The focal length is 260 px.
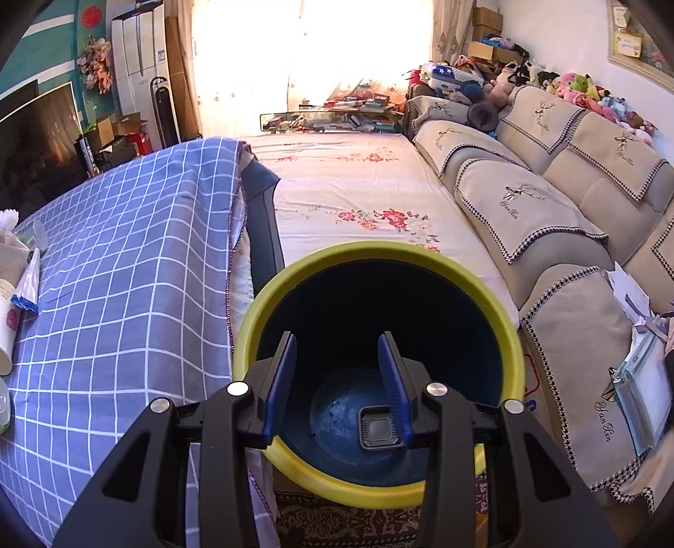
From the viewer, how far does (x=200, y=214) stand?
0.825 feet

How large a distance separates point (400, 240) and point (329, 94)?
1.990 m

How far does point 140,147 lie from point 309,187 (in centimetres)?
165.3

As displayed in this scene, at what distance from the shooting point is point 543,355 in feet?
1.818

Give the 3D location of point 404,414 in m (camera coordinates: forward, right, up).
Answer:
(0.070, 0.021, -0.043)

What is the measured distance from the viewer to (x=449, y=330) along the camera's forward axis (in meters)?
0.257

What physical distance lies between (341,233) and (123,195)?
0.844 metres

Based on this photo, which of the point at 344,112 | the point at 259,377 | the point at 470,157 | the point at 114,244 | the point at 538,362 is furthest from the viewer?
the point at 344,112

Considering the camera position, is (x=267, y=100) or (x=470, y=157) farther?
(x=267, y=100)

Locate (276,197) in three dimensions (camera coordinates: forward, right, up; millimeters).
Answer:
(1239, -298, 377)

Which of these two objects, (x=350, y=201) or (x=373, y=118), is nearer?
(x=350, y=201)

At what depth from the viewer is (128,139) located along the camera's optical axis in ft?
4.641

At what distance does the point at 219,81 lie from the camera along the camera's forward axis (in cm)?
187.2

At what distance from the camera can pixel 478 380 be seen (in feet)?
0.675

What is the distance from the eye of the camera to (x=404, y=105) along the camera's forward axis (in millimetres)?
2069

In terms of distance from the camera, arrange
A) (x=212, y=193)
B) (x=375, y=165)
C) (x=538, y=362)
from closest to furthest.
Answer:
(x=212, y=193) → (x=538, y=362) → (x=375, y=165)

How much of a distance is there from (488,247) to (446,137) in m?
0.770

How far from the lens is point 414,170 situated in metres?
1.501

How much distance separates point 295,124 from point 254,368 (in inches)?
96.05

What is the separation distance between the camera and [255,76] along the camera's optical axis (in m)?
1.911

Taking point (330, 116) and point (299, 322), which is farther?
point (330, 116)

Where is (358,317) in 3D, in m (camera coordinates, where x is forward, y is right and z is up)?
(0.301, 0.024, -0.050)

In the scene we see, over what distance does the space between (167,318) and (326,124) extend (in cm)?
233.2
